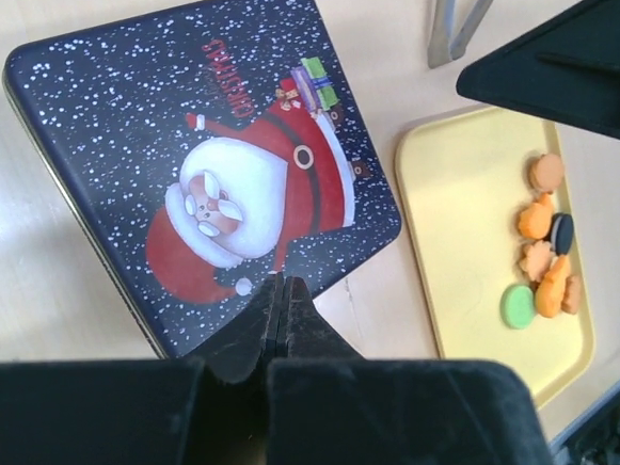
How far back is the spot at pixel x=313, y=111 relative to the spot at pixel x=134, y=154, as seen by the camera? Give it in inches. Number only.
2.0
What is the depth value of the spot at pixel x=557, y=59? Give it in inches. Number only.
6.9
So is the spot at pixel x=3, y=245 further from the camera than 20 in, would you say? Reply YES or NO.
NO
what's the real distance the spot at pixel x=313, y=111 to the spot at pixel x=74, y=220
Give it in inches. Number only.
5.9
